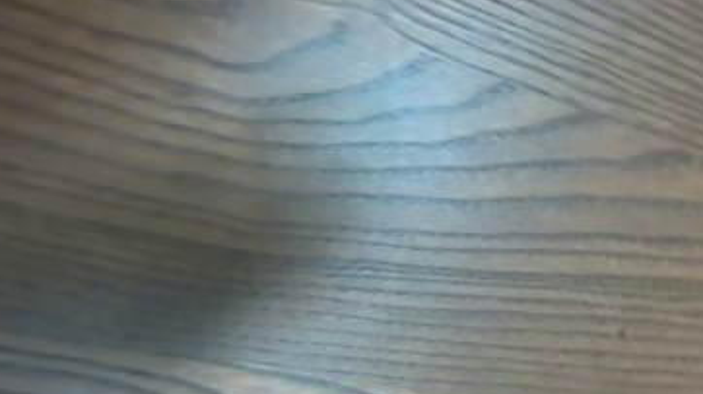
Operator: At what distance from the camera does point (x=208, y=226) appear, in cm? Leave out the unit.
Robot: 21.0
Operator: Point (x=620, y=51) is how far from point (x=191, y=86), in cm? Leave out the unit.
Robot: 15.1
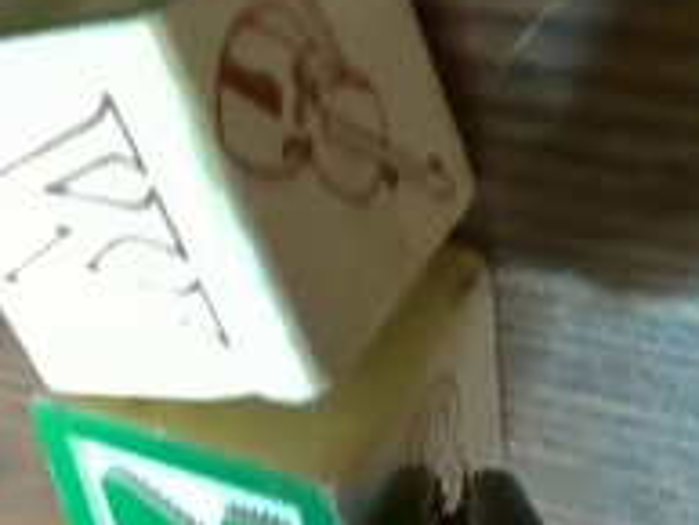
Operator: At what distance from the camera does the whitish cube seen at (x=168, y=164) appear, in cm? Leave out the unit.
Robot: 7.8
Operator: The whitish cube seen at (x=168, y=164) is how far from point (x=92, y=443), in cm? Leave out the unit.
Robot: 3.2
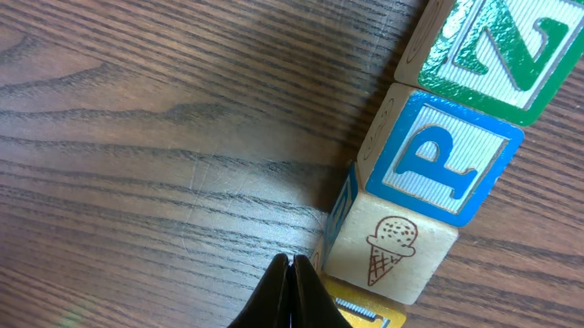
Operator: At what distance from the camera does the ice-cream block seen at (x=392, y=246) appear, in cm? Leave out the unit.
Robot: 8.6
Operator: Point (x=258, y=26) is how far from the ice-cream block seen at (x=392, y=246), in cm? Leave out the unit.
Robot: 8.3
